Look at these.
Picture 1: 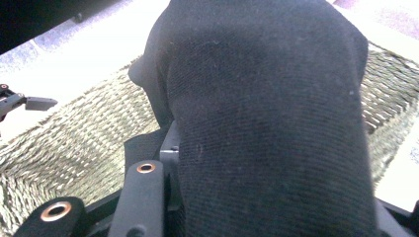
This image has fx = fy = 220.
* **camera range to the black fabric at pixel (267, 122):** 6 cm
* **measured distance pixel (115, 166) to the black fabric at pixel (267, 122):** 28 cm
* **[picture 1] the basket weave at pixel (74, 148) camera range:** 25 cm
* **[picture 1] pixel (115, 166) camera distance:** 29 cm
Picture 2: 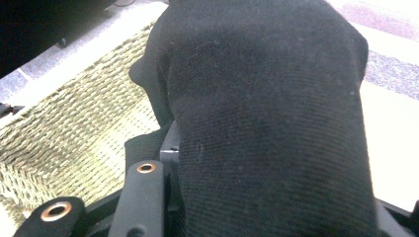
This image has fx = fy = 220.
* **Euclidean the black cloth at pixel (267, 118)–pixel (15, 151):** 34 cm
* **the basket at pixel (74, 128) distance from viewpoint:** 32 cm
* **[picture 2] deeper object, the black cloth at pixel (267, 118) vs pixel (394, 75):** Pixel (394, 75)
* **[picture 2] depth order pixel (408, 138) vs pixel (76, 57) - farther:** Pixel (76, 57)
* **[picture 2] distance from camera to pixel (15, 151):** 27 cm
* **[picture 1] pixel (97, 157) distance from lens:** 29 cm
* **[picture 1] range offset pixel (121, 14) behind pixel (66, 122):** 116 cm
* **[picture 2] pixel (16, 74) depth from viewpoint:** 132 cm
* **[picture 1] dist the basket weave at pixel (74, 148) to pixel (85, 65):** 111 cm
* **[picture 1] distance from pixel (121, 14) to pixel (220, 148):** 159 cm
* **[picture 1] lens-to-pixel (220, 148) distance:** 6 cm
